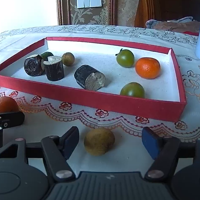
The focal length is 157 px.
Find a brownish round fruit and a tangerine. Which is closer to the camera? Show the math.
Brownish round fruit: pixel (99, 141), depth ≈ 14.2 cm
Tangerine: pixel (147, 67), depth ≈ 25.1 cm
Compare the depths: 14.2 < 25.1
Closer to the camera: brownish round fruit
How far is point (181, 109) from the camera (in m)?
0.172
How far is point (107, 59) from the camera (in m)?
0.325
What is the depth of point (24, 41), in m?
0.470
